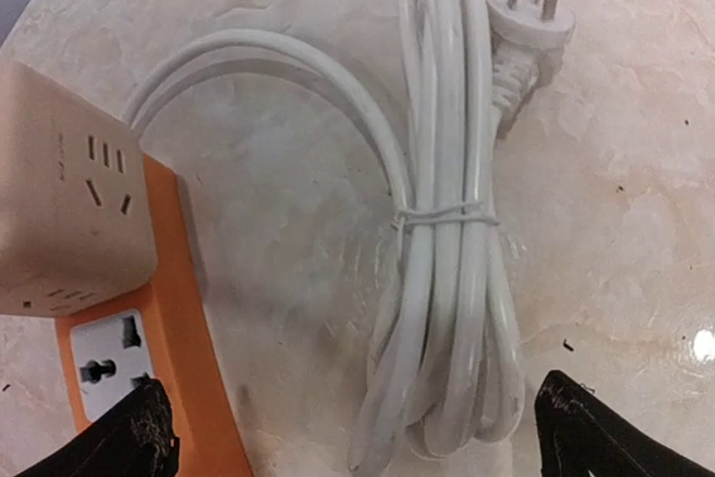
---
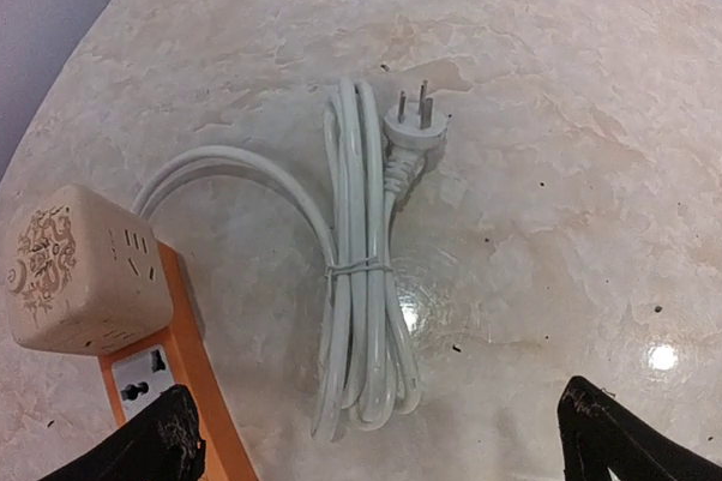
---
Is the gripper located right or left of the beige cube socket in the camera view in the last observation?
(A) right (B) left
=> A
